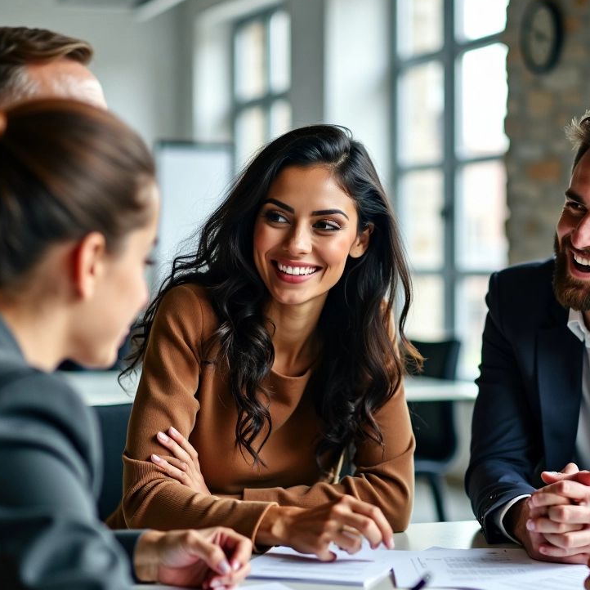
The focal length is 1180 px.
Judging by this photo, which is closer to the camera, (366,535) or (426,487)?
(366,535)

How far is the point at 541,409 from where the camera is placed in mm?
2500

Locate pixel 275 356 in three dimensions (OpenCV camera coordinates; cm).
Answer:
(-4, 13, 257)

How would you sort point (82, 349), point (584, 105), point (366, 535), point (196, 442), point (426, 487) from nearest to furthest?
1. point (82, 349)
2. point (366, 535)
3. point (196, 442)
4. point (584, 105)
5. point (426, 487)

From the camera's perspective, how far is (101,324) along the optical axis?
4.28 ft

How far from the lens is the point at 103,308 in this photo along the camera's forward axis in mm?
1298

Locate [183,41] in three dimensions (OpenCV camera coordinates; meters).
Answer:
(-1.06, -2.41, 11.24)

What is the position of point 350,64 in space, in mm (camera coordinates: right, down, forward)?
(393, -1639, 8430)

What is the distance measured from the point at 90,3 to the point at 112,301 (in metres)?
8.46

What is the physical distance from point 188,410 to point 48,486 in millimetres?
1269

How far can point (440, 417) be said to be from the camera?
5.13 metres

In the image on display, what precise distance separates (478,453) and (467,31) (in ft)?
17.9

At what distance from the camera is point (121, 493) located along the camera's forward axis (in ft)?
9.04

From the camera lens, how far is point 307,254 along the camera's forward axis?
2490mm

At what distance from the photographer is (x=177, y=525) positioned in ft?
7.06

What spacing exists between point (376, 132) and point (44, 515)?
296 inches

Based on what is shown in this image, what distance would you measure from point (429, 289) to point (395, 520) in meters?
5.76

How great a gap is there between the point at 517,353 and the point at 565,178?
3424mm

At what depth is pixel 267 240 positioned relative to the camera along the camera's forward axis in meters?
2.52

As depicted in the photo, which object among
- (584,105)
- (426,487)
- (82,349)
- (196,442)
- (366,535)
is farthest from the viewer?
(426,487)

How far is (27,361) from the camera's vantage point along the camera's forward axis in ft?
4.24

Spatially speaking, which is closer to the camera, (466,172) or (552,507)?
(552,507)

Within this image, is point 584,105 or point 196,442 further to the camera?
point 584,105
